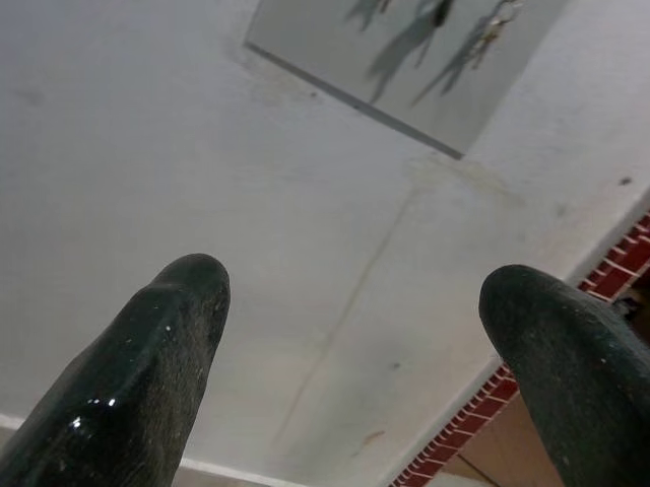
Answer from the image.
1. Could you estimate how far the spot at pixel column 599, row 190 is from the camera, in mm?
About 606 millimeters.
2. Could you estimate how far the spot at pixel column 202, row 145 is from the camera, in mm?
About 538 millimeters.
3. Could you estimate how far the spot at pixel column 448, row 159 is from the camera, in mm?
About 560 millimeters.
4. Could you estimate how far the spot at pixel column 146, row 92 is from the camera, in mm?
About 501 millimeters.
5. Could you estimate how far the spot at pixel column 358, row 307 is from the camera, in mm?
About 699 millimeters.
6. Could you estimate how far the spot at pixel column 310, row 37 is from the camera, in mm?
About 471 millimeters.
